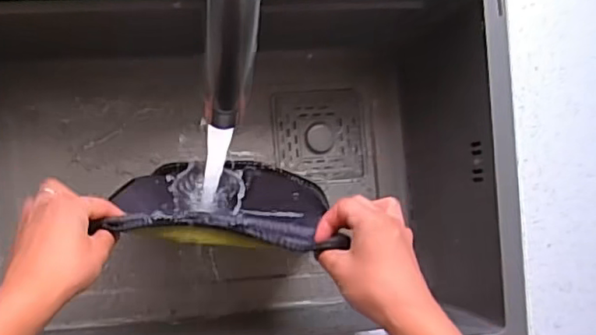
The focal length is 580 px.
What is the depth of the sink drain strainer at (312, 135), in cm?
78.7
